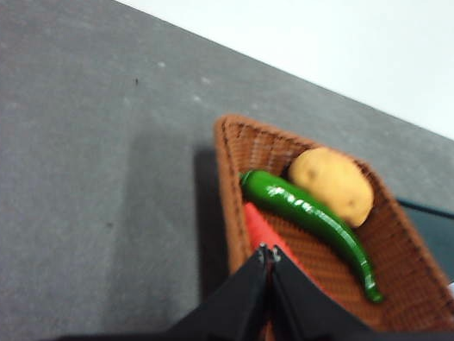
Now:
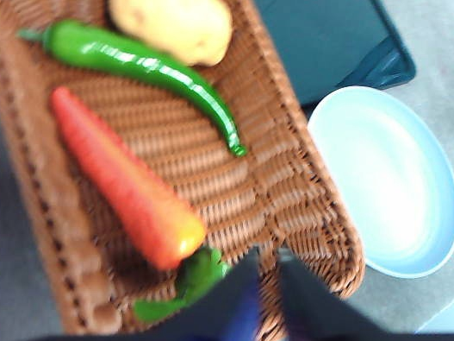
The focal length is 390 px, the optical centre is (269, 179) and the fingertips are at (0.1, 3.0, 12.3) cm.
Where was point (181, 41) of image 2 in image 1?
[337, 197]
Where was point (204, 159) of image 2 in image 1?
[343, 295]
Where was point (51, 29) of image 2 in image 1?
[251, 172]
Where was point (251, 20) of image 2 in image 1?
[390, 198]
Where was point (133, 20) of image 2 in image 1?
[307, 176]
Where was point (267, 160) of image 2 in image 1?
[405, 309]
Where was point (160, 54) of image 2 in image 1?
[320, 204]
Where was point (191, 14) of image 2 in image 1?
[349, 180]
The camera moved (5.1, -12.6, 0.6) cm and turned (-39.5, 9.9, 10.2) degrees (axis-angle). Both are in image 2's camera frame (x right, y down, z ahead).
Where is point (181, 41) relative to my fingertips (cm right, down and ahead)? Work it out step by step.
Same point in image 1: (337, 197)
Lens distortion: small
Without the rotation = (337, 197) rotated by (39.5, -9.9, -10.2) degrees = (249, -120)
Shift in y = -120 - 41 = -161 px
Pixels from centre = -120 - 179 = -299 px
Depth = (focal length * move down - pixels from centre * move ahead) / shift = (390 * (-12.6) - (-299) * 0.6) / (-161) = (-4914 - (-179.4)) / (-161) = -4734.6 / (-161) = 29.4 cm
Right of the camera = (x - centre x) * depth / focal length = (181 - 269) * 29.4 / 390 = -6.6 cm
Down from the camera = (y - centre y) * depth / focal length = (41 - 179) * 29.4 / 390 = -10.4 cm
Offset = (right, down, depth) - fingertips = (-6.6, -10.4, 29.4) - (0.1, 3.0, 12.3) = (-6.7, -13.4, 17.1) cm
Would closing now pinch that exact spot? no
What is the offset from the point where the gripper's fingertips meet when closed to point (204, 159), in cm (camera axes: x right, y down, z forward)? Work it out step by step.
Same point in image 1: (343, 295)
Lens distortion: small
Without the rotation = (343, 295) rotated by (39.5, -9.9, -10.2) degrees = (269, 6)
Shift in y = 6 - 159 = -153 px
Pixels from centre = 6 - 179 = -173 px
Depth = (focal length * move down - pixels from centre * move ahead) / shift = (390 * (-12.6) - (-173) * 0.6) / (-153) = (-4914 - (-103.8)) / (-153) = -4810.2 / (-153) = 31.4 cm
Right of the camera = (x - centre x) * depth / focal length = (204 - 269) * 31.4 / 390 = -5.2 cm
Down from the camera = (y - centre y) * depth / focal length = (159 - 179) * 31.4 / 390 = -1.6 cm
Offset = (right, down, depth) - fingertips = (-5.2, -1.6, 31.4) - (0.1, 3.0, 12.3) = (-5.3, -4.6, 19.1) cm
Would closing now pinch that exact spot? no
